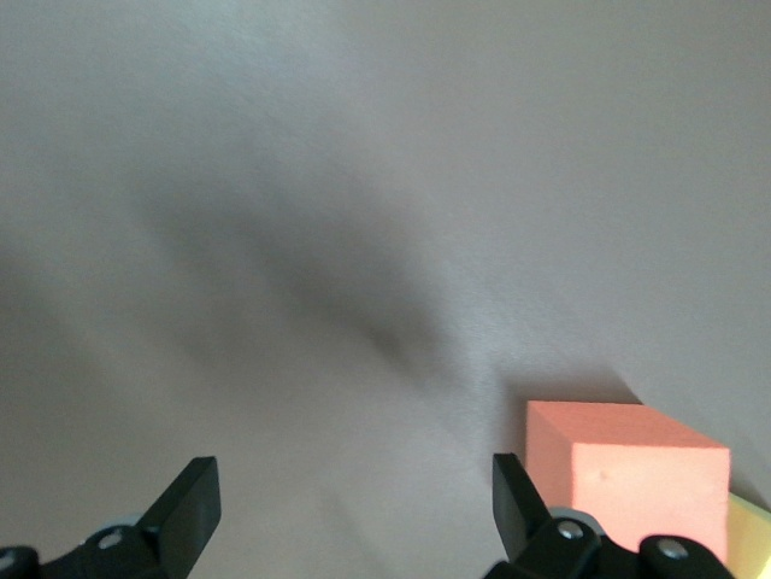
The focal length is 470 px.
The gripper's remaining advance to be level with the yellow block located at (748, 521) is 2.1 centimeters.
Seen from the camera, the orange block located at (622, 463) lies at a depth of 17.4 centimeters.
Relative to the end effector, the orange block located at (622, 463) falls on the right.
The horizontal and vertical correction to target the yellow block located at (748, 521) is 15.9 centimeters to the right and 3.8 centimeters down.
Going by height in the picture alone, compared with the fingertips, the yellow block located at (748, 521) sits lower.
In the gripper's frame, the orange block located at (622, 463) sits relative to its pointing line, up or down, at 0.6 centimeters down.
